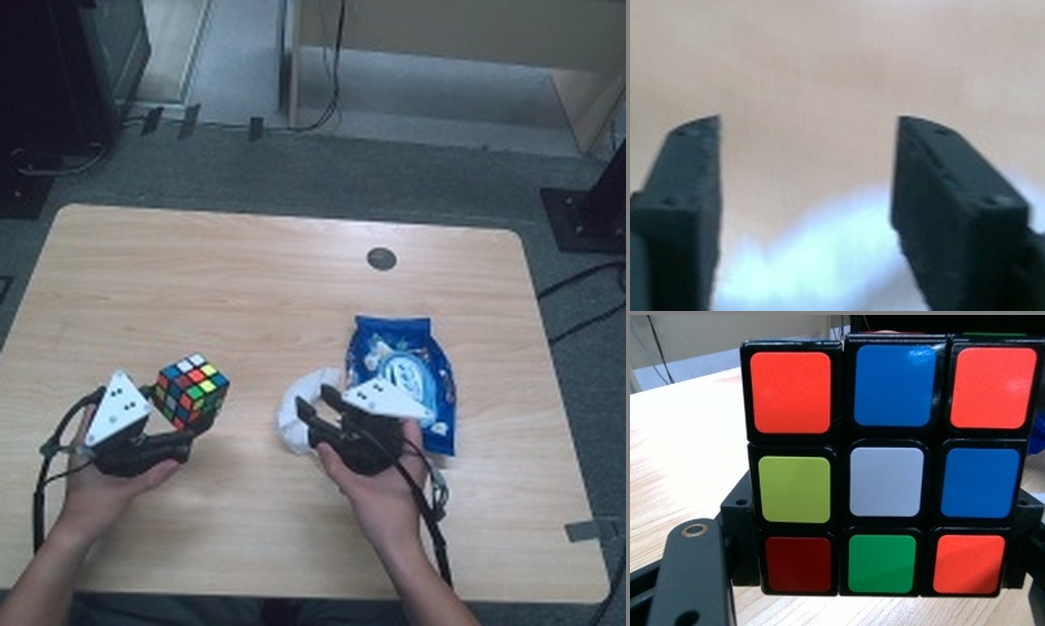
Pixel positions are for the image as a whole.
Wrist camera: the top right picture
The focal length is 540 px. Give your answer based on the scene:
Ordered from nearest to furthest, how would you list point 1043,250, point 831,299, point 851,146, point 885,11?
point 1043,250 < point 831,299 < point 851,146 < point 885,11

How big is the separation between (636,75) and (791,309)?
17.9cm

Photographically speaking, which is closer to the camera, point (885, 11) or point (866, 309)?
point (866, 309)

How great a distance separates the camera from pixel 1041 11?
29.6 centimetres

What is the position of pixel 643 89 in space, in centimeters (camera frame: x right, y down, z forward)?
(-10.5, -3.5, 28.0)

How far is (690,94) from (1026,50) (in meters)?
0.170

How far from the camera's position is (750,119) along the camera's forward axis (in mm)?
258

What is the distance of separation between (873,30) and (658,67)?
122 millimetres

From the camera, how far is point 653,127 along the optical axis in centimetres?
25.9

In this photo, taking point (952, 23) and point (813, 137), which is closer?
point (813, 137)

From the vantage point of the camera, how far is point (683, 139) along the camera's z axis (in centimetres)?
9.1

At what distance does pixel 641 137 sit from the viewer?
0.838ft

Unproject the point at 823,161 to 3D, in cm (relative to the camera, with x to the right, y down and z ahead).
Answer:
(-0.7, 0.3, 23.7)

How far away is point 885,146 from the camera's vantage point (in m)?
0.239

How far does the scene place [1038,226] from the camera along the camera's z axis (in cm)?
20.8

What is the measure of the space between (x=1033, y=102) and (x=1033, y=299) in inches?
7.63

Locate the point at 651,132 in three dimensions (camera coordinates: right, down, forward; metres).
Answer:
(-0.093, -0.012, 0.257)

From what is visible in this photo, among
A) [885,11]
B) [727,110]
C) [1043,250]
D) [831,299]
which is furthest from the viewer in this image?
[885,11]

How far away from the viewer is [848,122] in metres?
0.252

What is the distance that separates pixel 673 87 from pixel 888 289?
0.532ft

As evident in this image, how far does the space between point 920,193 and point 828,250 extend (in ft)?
0.325

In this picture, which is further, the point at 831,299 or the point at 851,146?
the point at 851,146

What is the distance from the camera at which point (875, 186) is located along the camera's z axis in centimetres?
22.5
